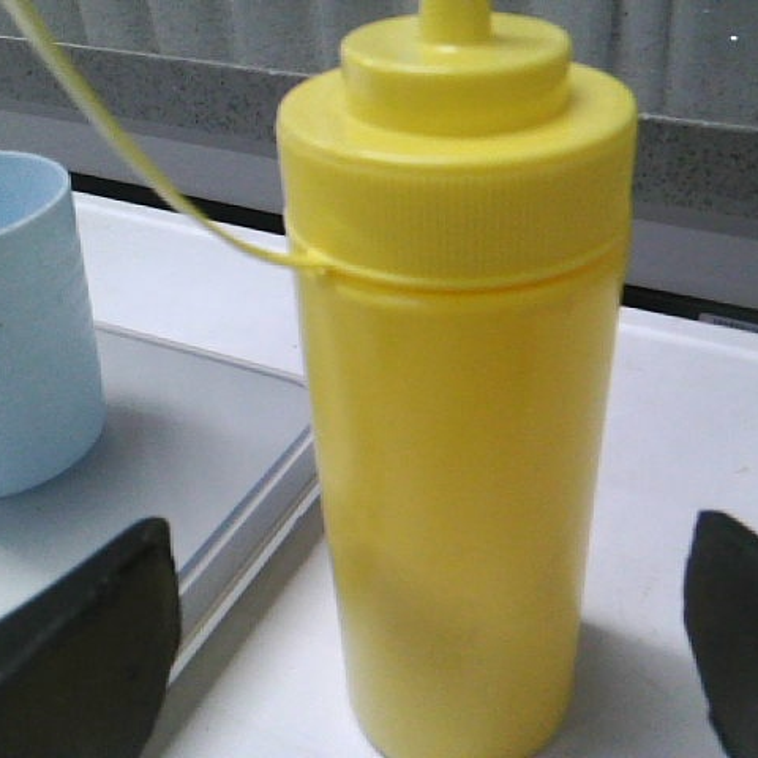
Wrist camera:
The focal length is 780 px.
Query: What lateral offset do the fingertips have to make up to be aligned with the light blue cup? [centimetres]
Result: Left: 11.6 centimeters.
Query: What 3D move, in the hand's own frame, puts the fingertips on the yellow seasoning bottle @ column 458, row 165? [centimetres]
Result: Right: 0.1 centimeters; up: 5.8 centimeters; forward: 1.4 centimeters.
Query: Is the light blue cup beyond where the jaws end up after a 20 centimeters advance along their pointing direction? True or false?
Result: False.
